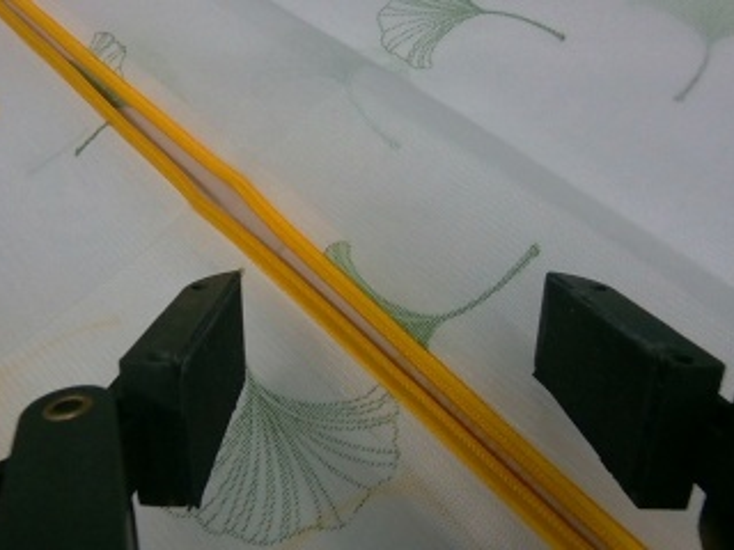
From the look of it, the surface at (645, 253) is 12.7 centimeters from the camera.
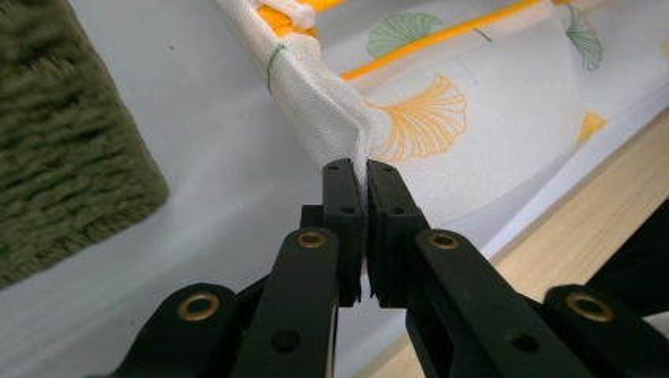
From the look of it, the surface at (152, 52) is 16.5 centimeters from the camera.
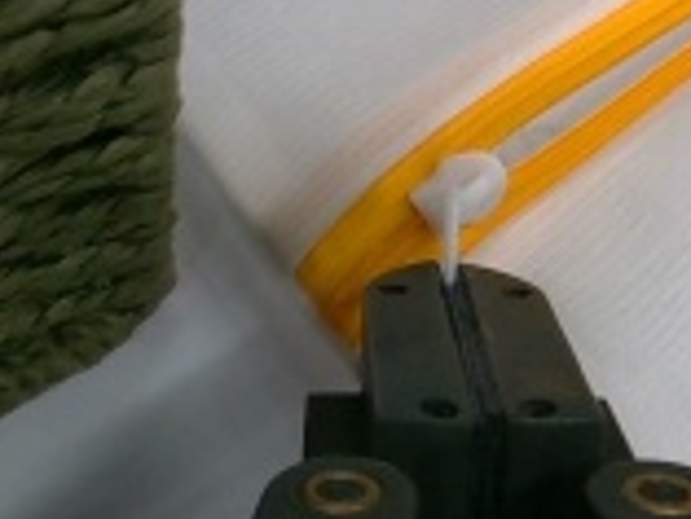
From the look of it, the surface at (107, 19) is 7.6 centimeters from the camera.
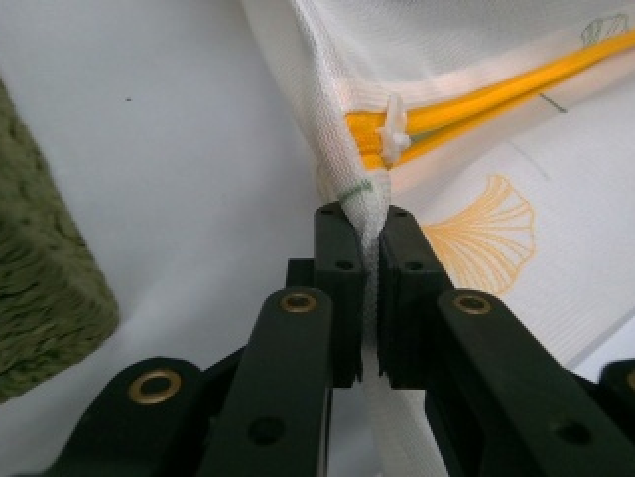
From the look of it, the surface at (320, 334) is 6.3 centimeters from the camera.
